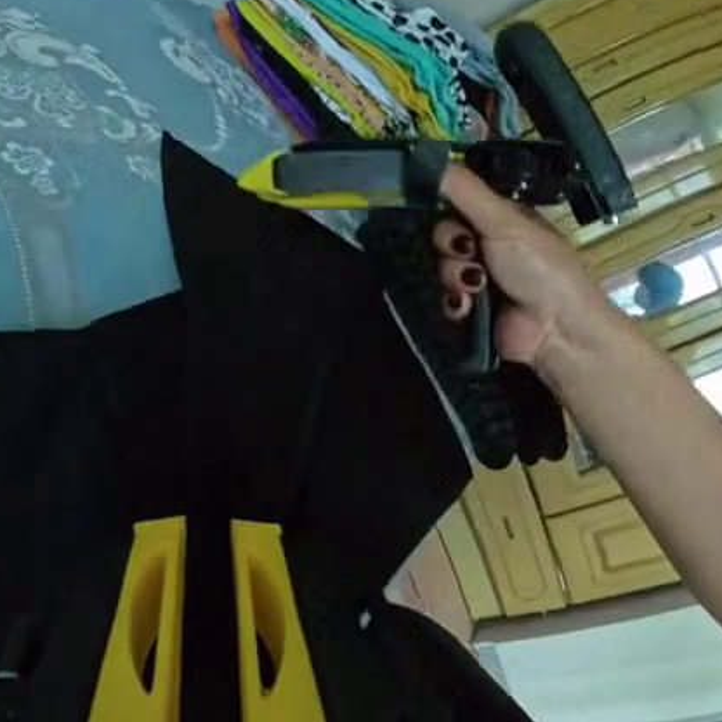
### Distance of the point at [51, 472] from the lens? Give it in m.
Roughly 0.230 meters

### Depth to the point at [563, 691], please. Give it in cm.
Roughly 217.5 centimeters

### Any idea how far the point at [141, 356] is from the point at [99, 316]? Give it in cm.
Roughly 6.0 centimeters

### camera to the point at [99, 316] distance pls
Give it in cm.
Roughly 35.5 centimeters

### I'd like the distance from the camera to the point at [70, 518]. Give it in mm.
Roughly 227 millimeters

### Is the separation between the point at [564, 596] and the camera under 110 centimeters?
No

